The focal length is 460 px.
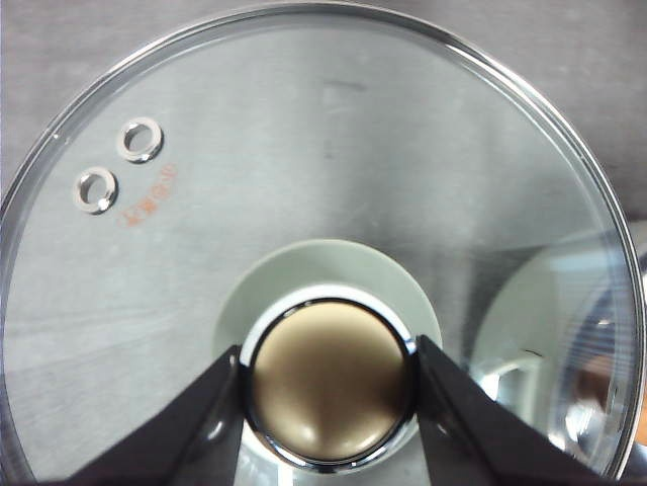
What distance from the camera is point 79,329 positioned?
37.5 centimetres

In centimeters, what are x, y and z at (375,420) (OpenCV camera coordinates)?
(0.9, 4.2, 10.9)

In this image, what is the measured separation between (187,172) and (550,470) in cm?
36.5

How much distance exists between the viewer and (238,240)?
1.254 ft

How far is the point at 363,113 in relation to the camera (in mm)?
392

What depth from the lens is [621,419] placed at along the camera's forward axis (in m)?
0.16

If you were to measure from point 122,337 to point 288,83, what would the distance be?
0.25 m

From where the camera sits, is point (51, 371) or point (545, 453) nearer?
point (545, 453)

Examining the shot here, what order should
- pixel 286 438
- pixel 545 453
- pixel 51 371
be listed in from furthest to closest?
pixel 51 371 → pixel 286 438 → pixel 545 453

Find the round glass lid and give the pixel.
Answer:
[304,172]

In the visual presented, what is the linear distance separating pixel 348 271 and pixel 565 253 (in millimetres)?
232

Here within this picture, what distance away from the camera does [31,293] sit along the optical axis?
0.38 metres

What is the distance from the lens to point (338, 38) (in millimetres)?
398

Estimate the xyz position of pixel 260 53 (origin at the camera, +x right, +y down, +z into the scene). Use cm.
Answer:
(-6.6, -16.3, 39.7)

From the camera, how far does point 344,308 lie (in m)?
0.11

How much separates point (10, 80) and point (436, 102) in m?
0.36

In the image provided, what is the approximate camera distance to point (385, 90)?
39.4cm

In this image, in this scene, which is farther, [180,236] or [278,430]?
[180,236]
